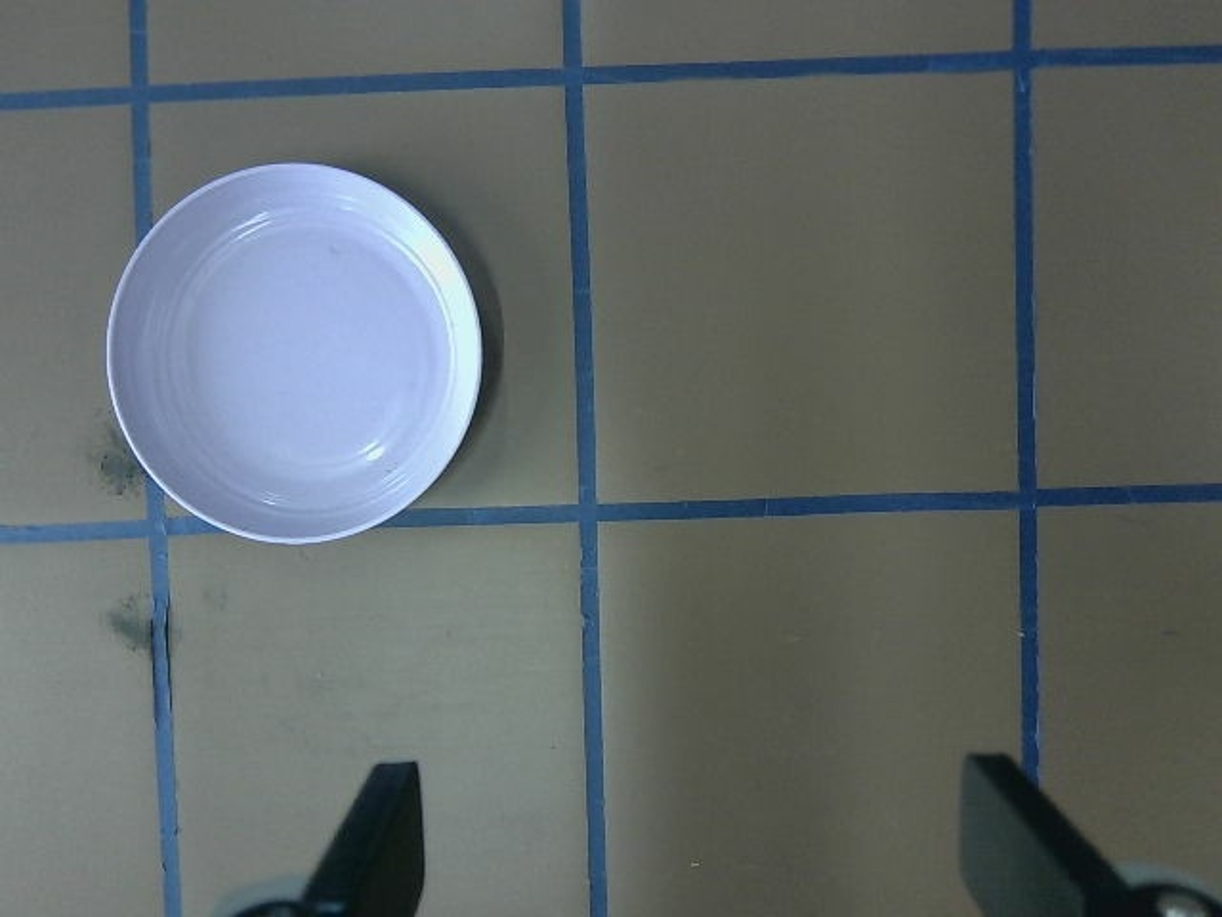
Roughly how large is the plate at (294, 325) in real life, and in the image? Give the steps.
Actual span ~ 19.8 cm
Opposite edges: (294, 165), (294, 541)
Apparent span = 541 - 165 = 376 px
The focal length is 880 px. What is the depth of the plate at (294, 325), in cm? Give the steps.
Depth = focal length * actual span / apparent span = 880 * 19.8 / 376 = 46.3 cm
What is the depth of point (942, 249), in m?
0.48
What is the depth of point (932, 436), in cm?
48.1
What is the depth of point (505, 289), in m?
0.48
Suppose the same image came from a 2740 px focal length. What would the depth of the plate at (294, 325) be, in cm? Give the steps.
Depth = focal length * actual span / apparent span = 2740 * 19.8 / 376 = 144.3 cm
